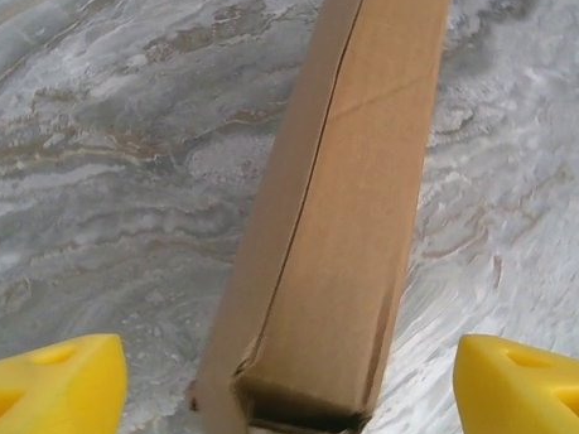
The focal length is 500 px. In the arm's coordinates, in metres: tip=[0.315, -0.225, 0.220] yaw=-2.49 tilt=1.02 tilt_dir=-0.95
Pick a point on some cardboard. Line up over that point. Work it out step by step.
Cardboard: at (285, 384)
Going straight down, the gripper lands at: (280, 400)
Error right in the picture ≈ 0.001 m
Error up in the picture ≈ 0.004 m
Picture right, in the arm's axes = (cos(yaw), sin(yaw)) = (cos(-2.49), sin(-2.49)) = (-0.795, -0.606)
Picture up, in the arm's axes = (-sin(yaw), cos(yaw)) = (0.606, -0.795)
Move = error right × picture right + error up × picture up = 0.001 × (-0.795, -0.606) + 0.004 × (0.606, -0.795) = (0.002, -0.004) m
Goal = tip + move = (0.315, -0.225) + (0.002, -0.004) = (0.317, -0.229) m
Distance to move = √(0.002² + (-0.004)²) = 0.004 m
Lined up before the move (within 0.02 m)? 0.004 < 0.02, so yes
